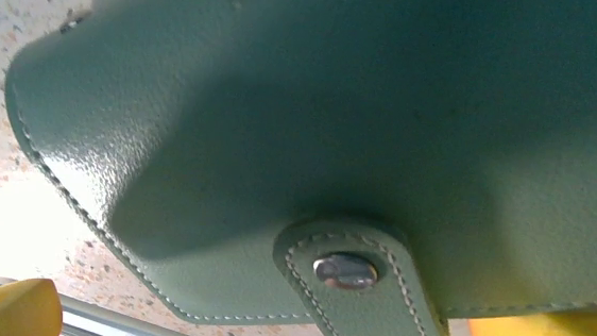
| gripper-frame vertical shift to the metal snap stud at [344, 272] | 2.4 centimeters up |
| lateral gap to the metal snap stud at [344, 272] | 1.3 centimeters right |
